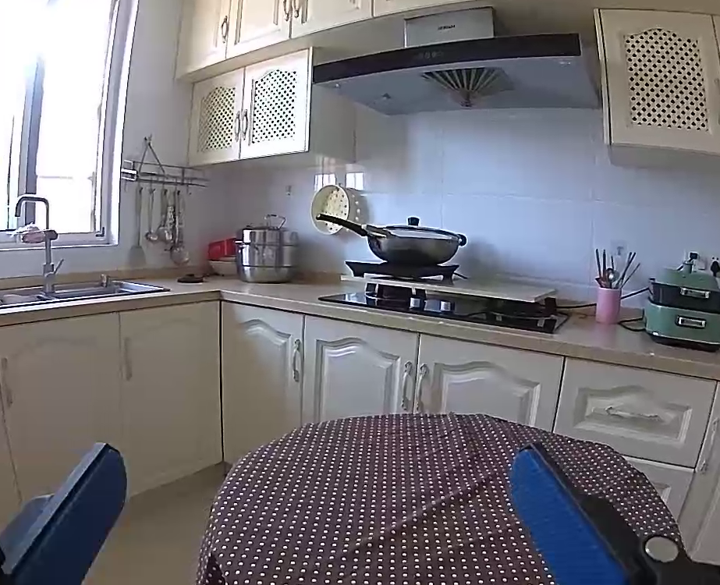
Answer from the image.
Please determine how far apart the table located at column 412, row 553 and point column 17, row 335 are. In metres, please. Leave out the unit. 1.21
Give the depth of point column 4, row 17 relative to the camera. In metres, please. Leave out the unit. 1.37
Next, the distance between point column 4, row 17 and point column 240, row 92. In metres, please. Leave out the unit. 1.17
